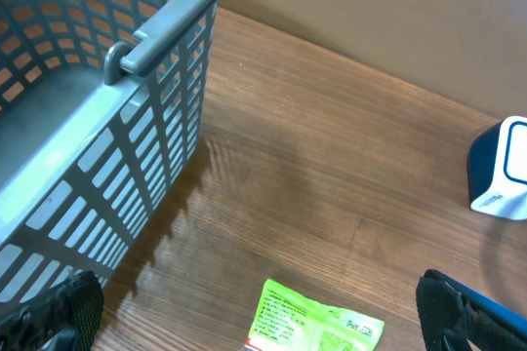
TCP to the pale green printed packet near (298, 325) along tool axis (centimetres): 16.6
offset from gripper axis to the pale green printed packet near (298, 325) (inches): right 1.6 / down 8.8
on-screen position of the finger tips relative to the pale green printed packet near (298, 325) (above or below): above
